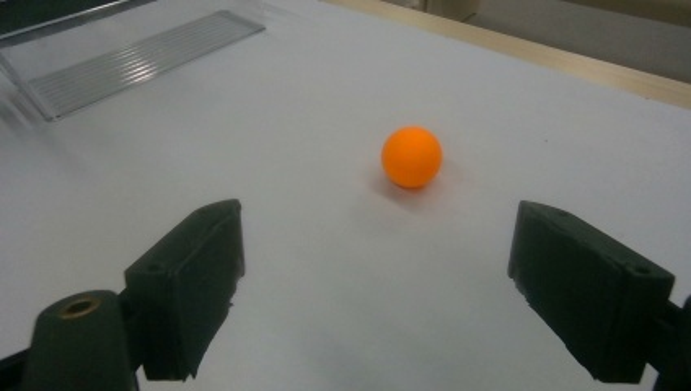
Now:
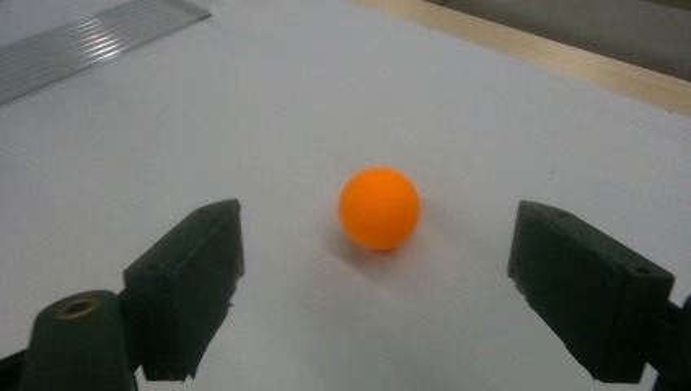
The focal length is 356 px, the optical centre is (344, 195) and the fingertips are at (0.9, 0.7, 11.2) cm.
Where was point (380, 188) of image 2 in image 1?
[413, 139]
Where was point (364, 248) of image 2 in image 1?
[399, 185]
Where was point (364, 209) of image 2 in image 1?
[400, 155]
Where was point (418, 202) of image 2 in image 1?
[441, 154]
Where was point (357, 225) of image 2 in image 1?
[395, 167]
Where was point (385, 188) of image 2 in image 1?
[417, 139]
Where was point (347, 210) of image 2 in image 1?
[388, 156]
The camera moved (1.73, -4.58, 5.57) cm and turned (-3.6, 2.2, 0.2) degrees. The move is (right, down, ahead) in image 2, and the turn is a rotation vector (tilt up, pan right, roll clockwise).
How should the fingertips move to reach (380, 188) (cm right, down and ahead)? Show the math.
Match in image 1: (413, 139)
Lens distortion: small
Corrected for the turn = (413, 139) rotated by (3.6, -2.2, -0.2) degrees = (399, 116)
Parallax in y = 116 - 188 = -72 px
Pixels from centre = 116 - 195 = -79 px
Depth = (focal length * move down - pixels from centre * move ahead) / parallax = (356 * (-4.58) - (-79) * 5.57) / (-72) = (-1630.48 - (-440.03)) / (-72) = -1190.45 / (-72) = 16.5 cm
Right of the camera = (x - centre x) * depth / focal length = (380 - 344) * 16.5 / 356 = 1.7 cm
Down from the camera = (y - centre y) * depth / focal length = (188 - 195) * 16.5 / 356 = -0.3 cm
From the fingertips = (right, down, depth) - fingertips = (1.7, -0.3, 16.5) - (0.9, 0.7, 11.2) = (0.8, -1.0, 5.3) cm
Is that point where the fingertips would close? no
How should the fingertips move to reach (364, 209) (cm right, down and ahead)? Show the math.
Match in image 1: (400, 155)
Lens distortion: small
Corrected for the turn = (400, 155) rotated by (3.6, -2.2, -0.2) degrees = (386, 132)
Parallax in y = 132 - 209 = -77 px
Pixels from centre = 132 - 195 = -63 px
Depth = (focal length * move down - pixels from centre * move ahead) / parallax = (356 * (-4.58) - (-63) * 5.57) / (-77) = (-1630.48 - (-350.91)) / (-77) = -1279.57 / (-77) = 16.6 cm
Right of the camera = (x - centre x) * depth / focal length = (364 - 344) * 16.6 / 356 = 0.9 cm
Down from the camera = (y - centre y) * depth / focal length = (209 - 195) * 16.6 / 356 = 0.7 cm
From the fingertips = (right, down, depth) - fingertips = (0.9, 0.7, 16.6) - (0.9, 0.7, 11.2) = (0.0, 0.0, 5.4) cm
Is that point where the fingertips would close? no
